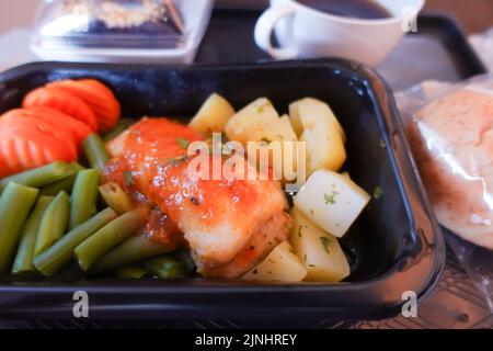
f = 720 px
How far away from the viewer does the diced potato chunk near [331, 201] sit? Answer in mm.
319 millimetres
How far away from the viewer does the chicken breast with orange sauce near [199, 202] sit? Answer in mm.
303 millimetres
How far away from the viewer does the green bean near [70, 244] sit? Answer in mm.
304 millimetres
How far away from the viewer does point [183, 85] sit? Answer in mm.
366 millimetres
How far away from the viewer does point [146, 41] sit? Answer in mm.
406 millimetres
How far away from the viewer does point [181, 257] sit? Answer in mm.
319 millimetres
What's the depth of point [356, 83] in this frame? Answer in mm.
352 millimetres
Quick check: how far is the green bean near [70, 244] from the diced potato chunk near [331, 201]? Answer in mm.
114 millimetres
